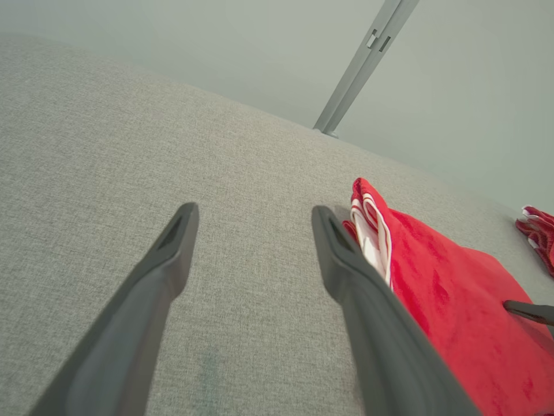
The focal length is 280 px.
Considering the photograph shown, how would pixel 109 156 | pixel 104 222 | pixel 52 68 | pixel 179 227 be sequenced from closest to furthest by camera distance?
1. pixel 179 227
2. pixel 104 222
3. pixel 109 156
4. pixel 52 68

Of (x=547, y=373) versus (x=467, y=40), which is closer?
(x=547, y=373)

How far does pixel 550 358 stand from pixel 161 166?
411mm

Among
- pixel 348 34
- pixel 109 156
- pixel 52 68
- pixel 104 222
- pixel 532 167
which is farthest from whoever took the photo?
pixel 532 167

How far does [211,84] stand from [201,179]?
50.1cm

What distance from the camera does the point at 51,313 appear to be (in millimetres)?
139

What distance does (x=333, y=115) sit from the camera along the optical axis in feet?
2.452

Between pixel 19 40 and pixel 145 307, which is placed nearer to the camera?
pixel 145 307

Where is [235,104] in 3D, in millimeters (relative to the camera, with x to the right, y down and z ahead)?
(-59, -148, 392)

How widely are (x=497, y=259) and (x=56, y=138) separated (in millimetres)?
503

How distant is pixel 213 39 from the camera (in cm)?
59.1

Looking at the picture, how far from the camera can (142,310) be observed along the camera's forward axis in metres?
0.062

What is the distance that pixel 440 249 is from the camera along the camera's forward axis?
11.47 inches

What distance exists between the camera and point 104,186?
0.200 m

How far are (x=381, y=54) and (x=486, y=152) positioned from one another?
46.6 centimetres

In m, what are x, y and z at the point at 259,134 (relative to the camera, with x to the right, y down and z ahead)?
(-0.021, -0.093, 0.351)

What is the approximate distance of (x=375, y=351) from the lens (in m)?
0.067

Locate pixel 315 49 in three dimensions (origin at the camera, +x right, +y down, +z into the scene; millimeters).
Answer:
(88, -358, 630)

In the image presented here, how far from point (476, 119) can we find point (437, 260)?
0.700 m

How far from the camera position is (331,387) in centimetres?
18.4

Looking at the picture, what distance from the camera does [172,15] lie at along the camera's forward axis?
0.551 metres

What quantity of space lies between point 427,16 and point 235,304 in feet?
2.397

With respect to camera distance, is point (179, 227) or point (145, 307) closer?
point (145, 307)
